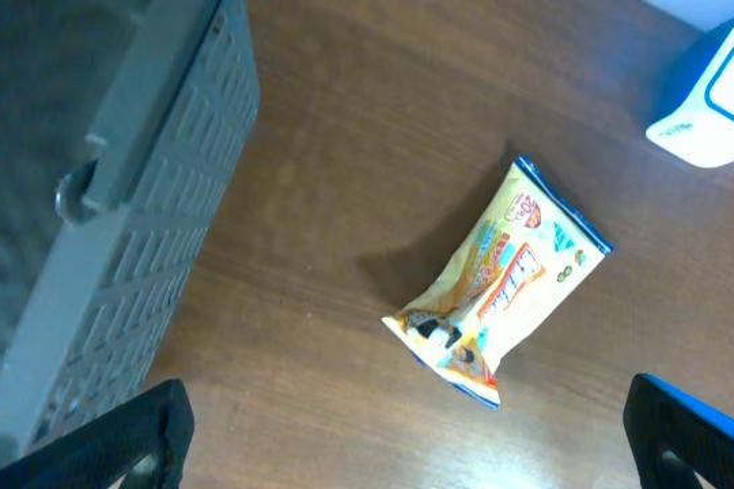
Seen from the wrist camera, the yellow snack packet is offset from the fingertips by 8 centimeters to the right.
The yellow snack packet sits 41 centimeters from the camera.
